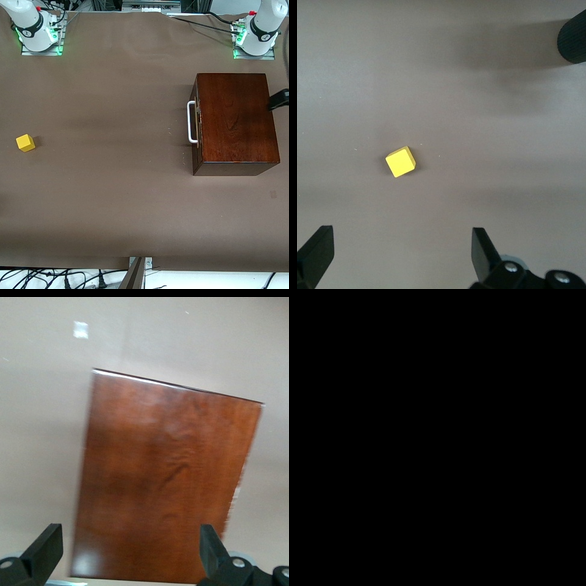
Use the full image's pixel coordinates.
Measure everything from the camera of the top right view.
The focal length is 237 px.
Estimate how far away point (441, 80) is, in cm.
52.5
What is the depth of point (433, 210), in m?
0.577
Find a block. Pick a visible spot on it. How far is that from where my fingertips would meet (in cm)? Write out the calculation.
Where the fingertips would meet: at (404, 233), depth ≈ 16.4 cm
Block: at (400, 162), depth ≈ 51.1 cm
Ahead = object depth - fingertip depth = 51.1 - 16.4 = 34.7 cm
Right of the fingertips ≈ -3.3 cm
Down from the fingertips ≈ -2.7 cm
Total distance = √(ahead² + right² + down²) = √(34.7² + (-3.3)² + (-2.7)²) = 35.0 cm
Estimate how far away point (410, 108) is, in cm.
53.8
